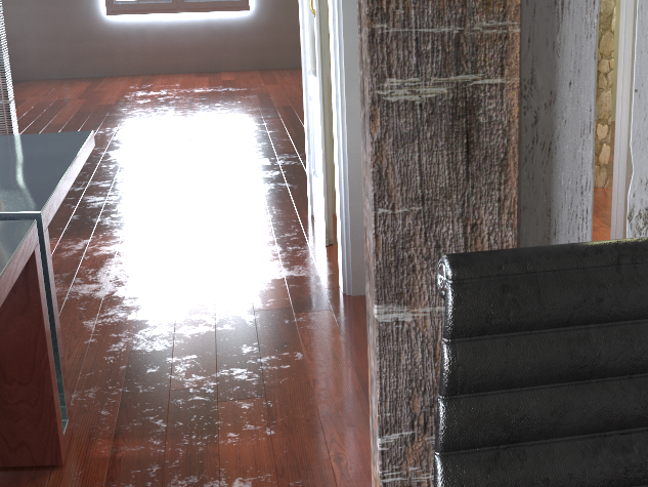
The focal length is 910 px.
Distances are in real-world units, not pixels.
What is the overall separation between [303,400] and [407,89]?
6.07 feet

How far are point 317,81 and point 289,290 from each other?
37.6 inches

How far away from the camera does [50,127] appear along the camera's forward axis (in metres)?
7.38

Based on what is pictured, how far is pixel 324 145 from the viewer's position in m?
4.00

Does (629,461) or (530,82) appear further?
(530,82)

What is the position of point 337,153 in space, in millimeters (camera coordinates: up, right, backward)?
(338, 51, -3393)

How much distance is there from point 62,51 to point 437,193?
32.8ft

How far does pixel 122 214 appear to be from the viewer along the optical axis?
481 centimetres

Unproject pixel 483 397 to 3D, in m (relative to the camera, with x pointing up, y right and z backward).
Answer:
(-0.14, 0.14, -0.80)

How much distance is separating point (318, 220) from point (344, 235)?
2.94 ft

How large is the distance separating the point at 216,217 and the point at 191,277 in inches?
34.8

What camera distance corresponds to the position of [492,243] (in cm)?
108

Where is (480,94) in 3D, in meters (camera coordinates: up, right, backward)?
(0.17, 0.18, -1.03)

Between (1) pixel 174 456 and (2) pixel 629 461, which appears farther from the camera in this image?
(1) pixel 174 456

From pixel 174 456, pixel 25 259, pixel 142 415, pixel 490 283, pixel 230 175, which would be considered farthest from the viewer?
pixel 230 175

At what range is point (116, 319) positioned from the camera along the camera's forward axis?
3.43 meters

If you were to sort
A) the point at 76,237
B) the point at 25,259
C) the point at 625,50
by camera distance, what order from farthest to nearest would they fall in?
the point at 76,237
the point at 625,50
the point at 25,259

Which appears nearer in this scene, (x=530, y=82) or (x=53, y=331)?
(x=530, y=82)

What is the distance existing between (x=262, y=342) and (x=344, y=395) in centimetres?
50

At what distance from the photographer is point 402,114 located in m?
1.02

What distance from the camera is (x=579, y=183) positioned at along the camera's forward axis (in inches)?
44.1

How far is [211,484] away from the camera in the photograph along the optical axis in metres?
2.34

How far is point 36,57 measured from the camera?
1032 centimetres
